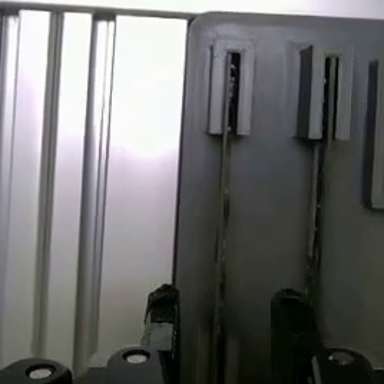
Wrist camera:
How far does the camera sit from the surface at (215, 69)?
about 201 mm
How far is the surface at (324, 197) from me, looking through this camera?
about 228 mm
Range to the ram near (222, 208)?
about 223 mm
Give me the depth of the surface at (360, 225).
about 231 mm
Let me know whether the surface at (193, 242) is farther from the camera than 180 mm. True or false?
true
Estimate the distance from the camera to the surface at (364, 304).
about 234 mm
Compute the depth of the surface at (138, 318) in camera coordinates.
about 239 mm
What distance separates the surface at (270, 374) from the camera?
about 235 mm
